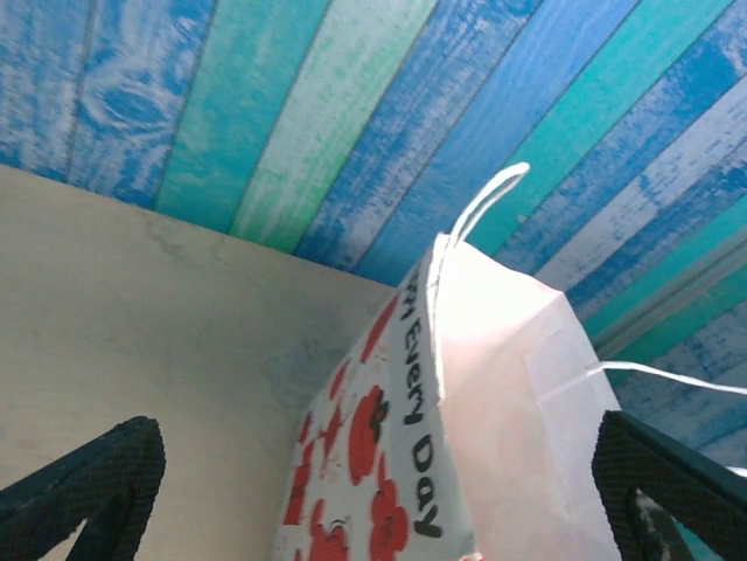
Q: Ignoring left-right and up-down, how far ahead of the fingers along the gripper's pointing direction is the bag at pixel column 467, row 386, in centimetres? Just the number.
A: 23.7
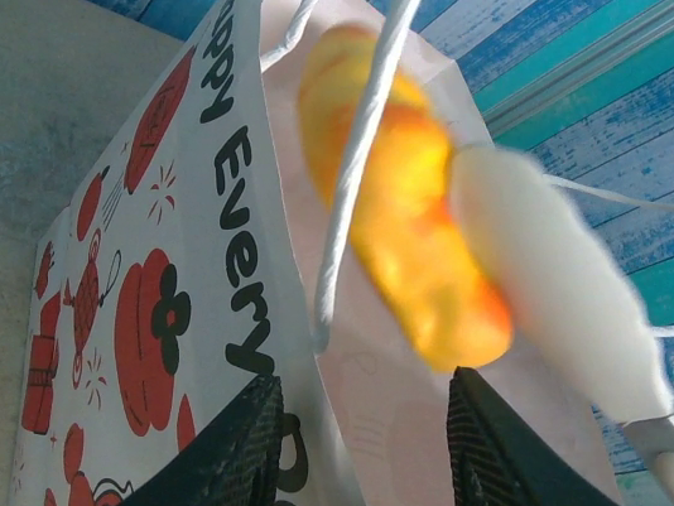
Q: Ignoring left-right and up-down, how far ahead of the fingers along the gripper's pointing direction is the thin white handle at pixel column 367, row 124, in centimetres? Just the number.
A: 3.4
